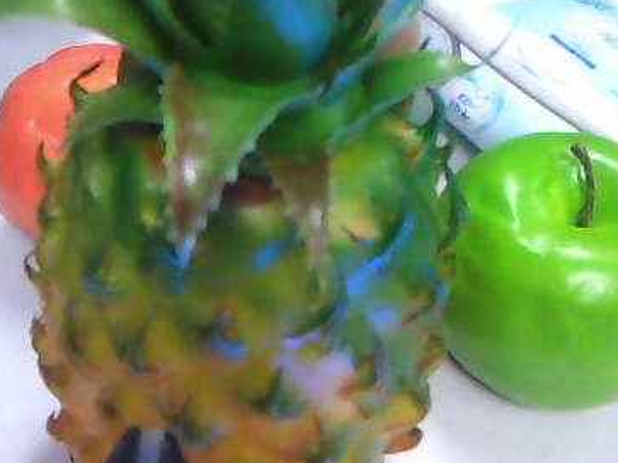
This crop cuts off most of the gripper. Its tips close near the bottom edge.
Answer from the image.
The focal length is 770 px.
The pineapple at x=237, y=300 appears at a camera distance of 14.4 centimetres.
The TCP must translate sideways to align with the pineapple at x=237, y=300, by 1.1 centimetres right.
